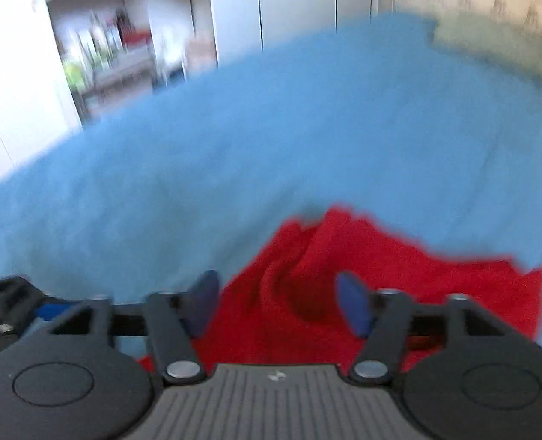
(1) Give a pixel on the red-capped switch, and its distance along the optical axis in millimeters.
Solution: Not in this picture.
(2) For this image, determine the depth of the spot at (185, 228). Use millimeters. Just the number.
Solution: 313
(3) need distance the red garment at (406, 263) to the spot at (298, 162)
Use millimeters. Just the number.
Solution: 188
